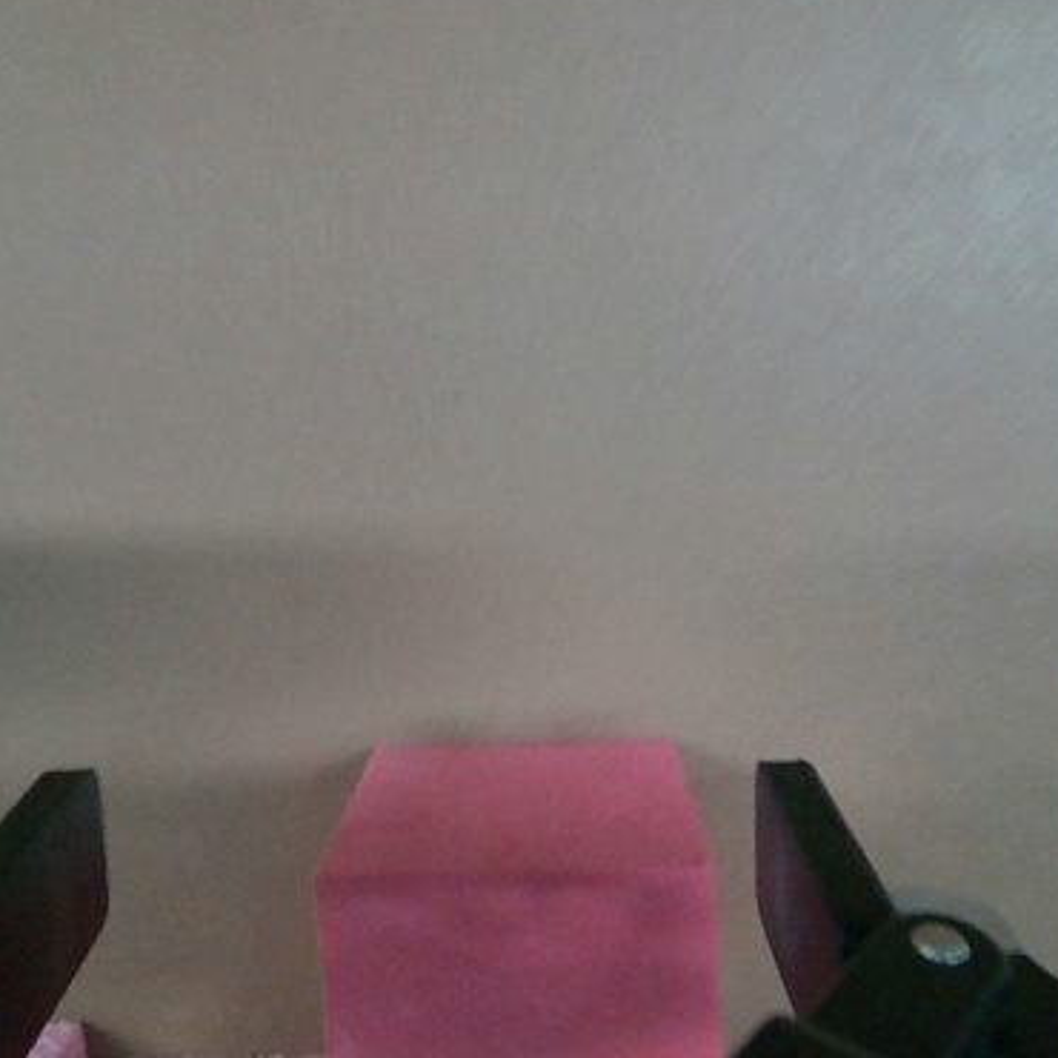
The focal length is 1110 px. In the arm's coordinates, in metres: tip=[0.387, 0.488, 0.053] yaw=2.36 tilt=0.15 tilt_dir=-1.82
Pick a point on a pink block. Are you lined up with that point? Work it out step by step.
Pink block: at (516, 899)
Spot straight below the gripper: (472, 680)
Offset right in the picture ≈ 0.011 m
Offset up in the picture ≈ -0.017 m
Picture right, in the arm's axes = (cos(yaw), sin(yaw)) = (cos(2.36), sin(2.36)) = (-0.710, 0.704)
Picture up, in the arm's axes = (-sin(yaw), cos(yaw)) = (-0.704, -0.710)
Move = offset right · picture right + offset up · picture up = 0.011 · (-0.710, 0.704) + (-0.017) · (-0.704, -0.710) = (0.004, 0.020) m
Goal = tip + move = (0.387, 0.488) + (0.004, 0.020) = (0.391, 0.508) m
Distance to move = √(0.004² + 0.020²) = 0.02040 m
Lined up (within 0.02 m)? 0.02040 ≥ 0.02, so no
